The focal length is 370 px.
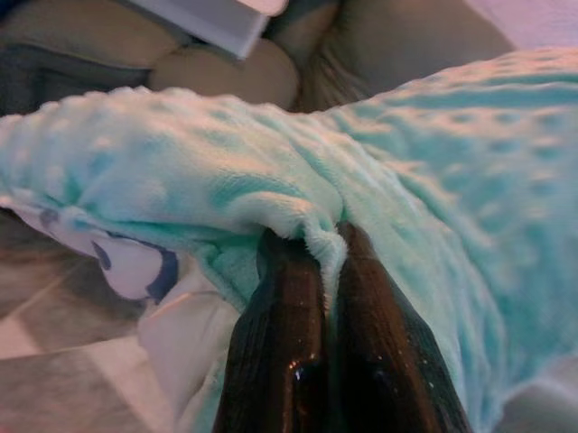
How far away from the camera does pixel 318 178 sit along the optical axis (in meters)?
0.11

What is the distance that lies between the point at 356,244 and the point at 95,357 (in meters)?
0.99

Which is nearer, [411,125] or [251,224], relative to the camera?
[251,224]

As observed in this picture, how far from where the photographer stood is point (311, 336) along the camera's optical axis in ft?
0.20

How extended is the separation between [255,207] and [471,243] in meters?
0.09

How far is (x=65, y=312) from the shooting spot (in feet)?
2.96

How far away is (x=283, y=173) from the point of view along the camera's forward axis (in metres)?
0.10

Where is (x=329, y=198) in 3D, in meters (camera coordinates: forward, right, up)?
(0.103, 0.010, 0.005)

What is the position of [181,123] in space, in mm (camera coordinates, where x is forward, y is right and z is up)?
(106, -32, 27)

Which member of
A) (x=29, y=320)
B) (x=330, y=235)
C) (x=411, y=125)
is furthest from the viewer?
(x=29, y=320)

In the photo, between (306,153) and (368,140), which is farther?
(368,140)

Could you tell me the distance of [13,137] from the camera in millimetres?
138

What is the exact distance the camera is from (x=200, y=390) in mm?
87

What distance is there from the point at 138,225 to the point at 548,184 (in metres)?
0.14

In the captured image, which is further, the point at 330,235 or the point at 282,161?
the point at 282,161

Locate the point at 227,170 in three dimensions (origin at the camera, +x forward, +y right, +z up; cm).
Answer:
(9.3, -1.7, 1.2)

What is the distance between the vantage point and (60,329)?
0.88m

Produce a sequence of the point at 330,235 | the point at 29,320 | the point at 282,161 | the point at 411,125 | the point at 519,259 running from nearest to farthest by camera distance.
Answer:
the point at 330,235, the point at 282,161, the point at 519,259, the point at 411,125, the point at 29,320

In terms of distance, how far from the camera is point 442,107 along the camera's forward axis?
0.18 metres

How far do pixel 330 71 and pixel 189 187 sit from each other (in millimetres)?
1133

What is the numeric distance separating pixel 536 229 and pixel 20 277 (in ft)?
3.57

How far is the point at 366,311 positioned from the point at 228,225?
0.04 meters

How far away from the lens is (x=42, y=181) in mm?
122
